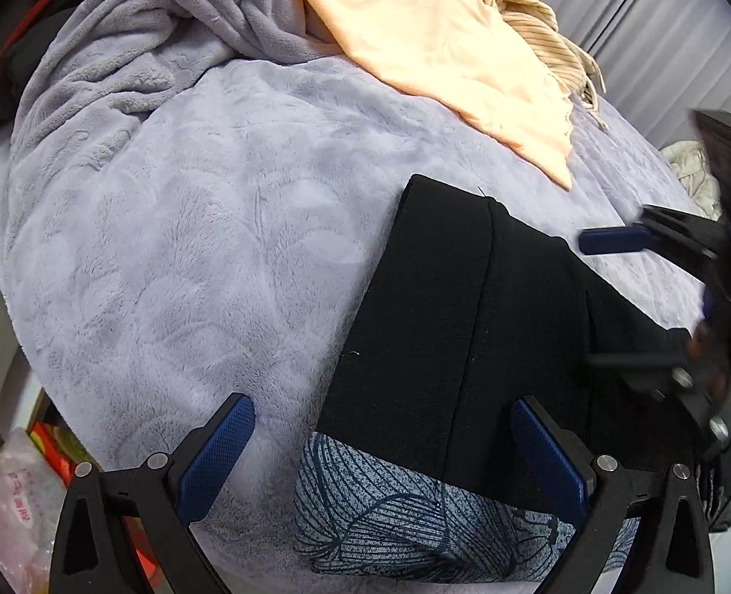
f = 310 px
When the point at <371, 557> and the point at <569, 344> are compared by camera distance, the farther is the point at <569, 344>.
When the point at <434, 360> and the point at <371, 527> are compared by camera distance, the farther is the point at <434, 360>.
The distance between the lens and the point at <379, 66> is 0.233 m.
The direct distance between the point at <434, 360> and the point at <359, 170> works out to 0.113 m.
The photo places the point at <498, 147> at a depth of 0.235 m.
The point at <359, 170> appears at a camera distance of 0.161 m.
